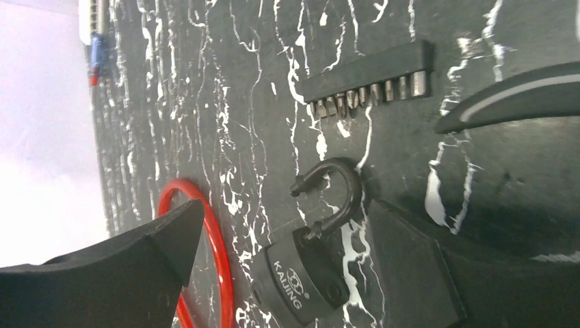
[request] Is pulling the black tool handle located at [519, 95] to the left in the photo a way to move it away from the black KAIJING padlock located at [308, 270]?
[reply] no
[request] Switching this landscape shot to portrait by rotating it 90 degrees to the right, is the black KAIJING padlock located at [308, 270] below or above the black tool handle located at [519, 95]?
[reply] above
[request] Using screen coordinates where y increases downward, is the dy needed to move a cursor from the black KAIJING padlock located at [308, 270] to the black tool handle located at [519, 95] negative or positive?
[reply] negative
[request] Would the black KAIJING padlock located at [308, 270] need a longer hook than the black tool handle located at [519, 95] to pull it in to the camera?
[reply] yes
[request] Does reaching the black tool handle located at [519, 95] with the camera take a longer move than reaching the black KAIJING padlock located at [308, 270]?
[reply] no
